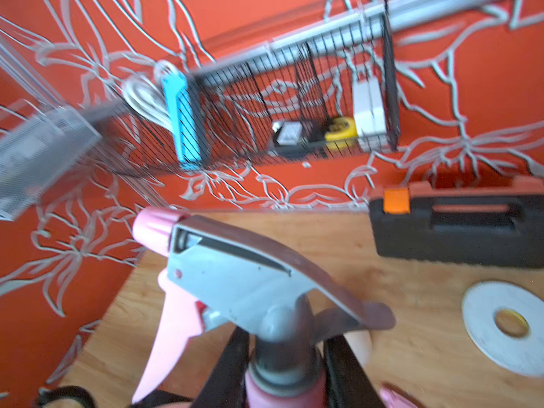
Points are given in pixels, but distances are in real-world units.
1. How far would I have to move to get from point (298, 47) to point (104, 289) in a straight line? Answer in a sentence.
A string stretched from point (298, 47) to point (104, 289) would measure 86.1 centimeters.
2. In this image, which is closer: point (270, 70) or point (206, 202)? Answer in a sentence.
From the camera's viewpoint, the closer of point (270, 70) and point (206, 202) is point (270, 70).
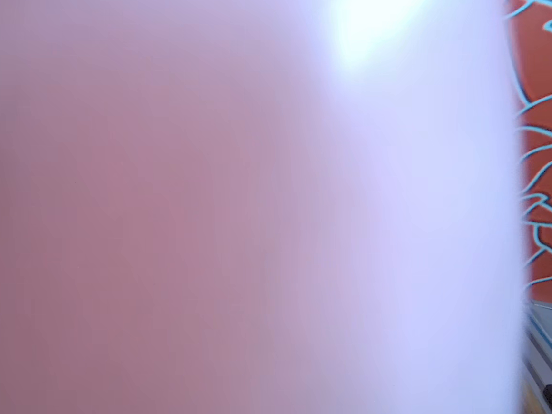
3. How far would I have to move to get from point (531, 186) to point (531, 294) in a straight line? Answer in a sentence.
A string stretched from point (531, 186) to point (531, 294) would measure 18.5 centimeters.
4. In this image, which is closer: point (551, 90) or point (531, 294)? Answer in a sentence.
From the camera's viewpoint, the closer of point (551, 90) and point (531, 294) is point (551, 90).
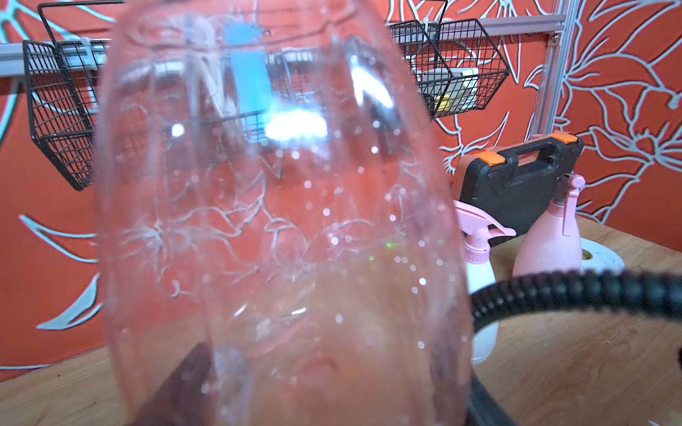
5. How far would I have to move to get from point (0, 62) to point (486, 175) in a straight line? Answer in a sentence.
A string stretched from point (0, 62) to point (486, 175) would measure 61.7 centimeters.
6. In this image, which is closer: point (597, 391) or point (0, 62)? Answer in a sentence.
From the camera's viewpoint, the closer of point (597, 391) and point (0, 62) is point (0, 62).
